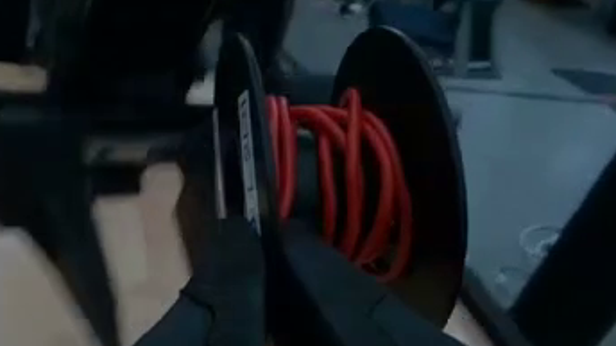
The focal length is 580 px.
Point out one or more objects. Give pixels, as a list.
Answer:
- wound cord (333, 194)

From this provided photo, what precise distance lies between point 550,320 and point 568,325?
0.094 ft

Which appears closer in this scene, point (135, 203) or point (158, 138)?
point (158, 138)

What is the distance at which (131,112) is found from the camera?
217 mm

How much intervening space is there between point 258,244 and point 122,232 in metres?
0.48

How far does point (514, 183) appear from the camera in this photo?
9.134ft

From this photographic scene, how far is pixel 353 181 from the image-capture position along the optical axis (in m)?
0.13

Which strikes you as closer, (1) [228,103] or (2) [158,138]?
(1) [228,103]

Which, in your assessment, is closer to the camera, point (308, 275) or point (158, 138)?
point (308, 275)

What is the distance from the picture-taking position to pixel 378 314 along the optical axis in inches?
2.80

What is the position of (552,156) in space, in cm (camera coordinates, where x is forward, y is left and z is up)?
(314.6, -119.9, 8.6)

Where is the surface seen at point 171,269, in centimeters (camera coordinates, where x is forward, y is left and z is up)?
(51.7, 12.5, -8.8)

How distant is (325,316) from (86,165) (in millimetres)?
167

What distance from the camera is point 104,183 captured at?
0.733 ft

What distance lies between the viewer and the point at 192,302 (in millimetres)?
70

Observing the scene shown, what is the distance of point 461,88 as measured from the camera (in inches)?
144.45

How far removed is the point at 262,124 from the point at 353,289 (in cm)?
4.3

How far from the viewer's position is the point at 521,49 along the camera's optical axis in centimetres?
474.5
